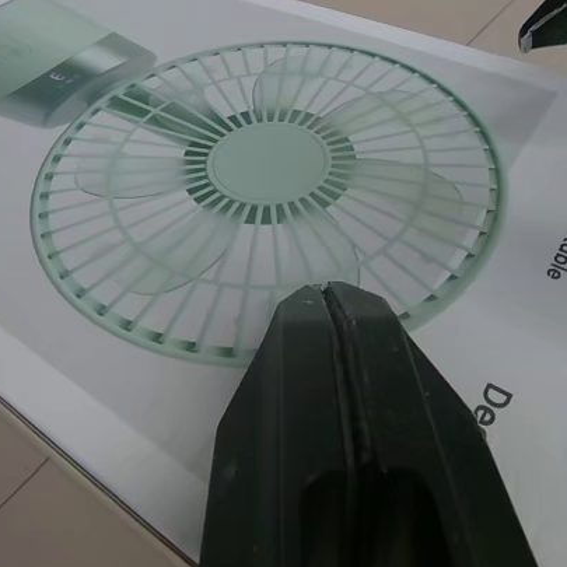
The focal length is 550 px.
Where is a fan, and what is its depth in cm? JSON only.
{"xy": [247, 174], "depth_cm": 13.0}
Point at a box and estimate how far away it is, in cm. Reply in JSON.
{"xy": [116, 150], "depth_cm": 13.7}
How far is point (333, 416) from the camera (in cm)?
6.3
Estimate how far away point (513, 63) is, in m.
0.155
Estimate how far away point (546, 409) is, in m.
0.091
